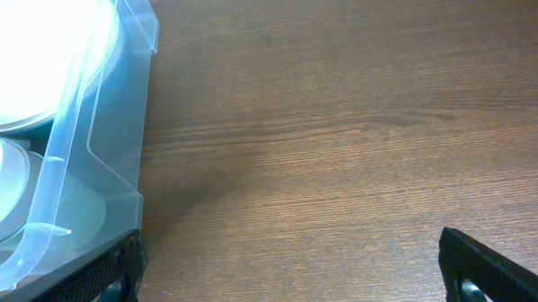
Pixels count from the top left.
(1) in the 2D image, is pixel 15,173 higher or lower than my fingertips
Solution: Pixel 15,173 is higher in the 2D image.
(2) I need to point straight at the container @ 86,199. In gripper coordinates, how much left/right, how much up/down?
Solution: The gripper should go 16.6 cm to the left and 7.4 cm down.
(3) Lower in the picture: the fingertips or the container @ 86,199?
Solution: In the picture, the fingertips appear lower than the container @ 86,199.
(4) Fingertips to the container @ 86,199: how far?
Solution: That's about 22.1 cm.
